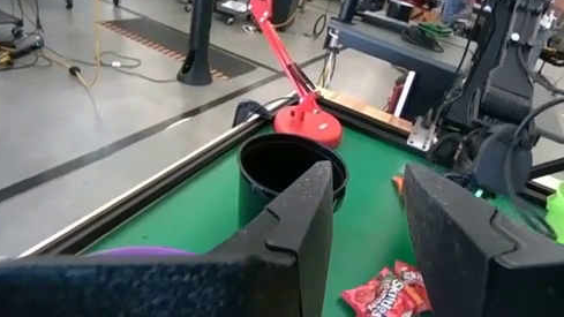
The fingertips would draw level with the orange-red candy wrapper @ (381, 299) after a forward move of two hundred fifty millimetres.
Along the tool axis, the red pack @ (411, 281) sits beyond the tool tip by two hundred eighty-three millimetres.
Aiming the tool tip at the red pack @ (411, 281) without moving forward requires eighty-five millimetres right and three hundred fifteen millimetres down.
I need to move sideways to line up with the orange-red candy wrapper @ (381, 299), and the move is forty-three millimetres right.
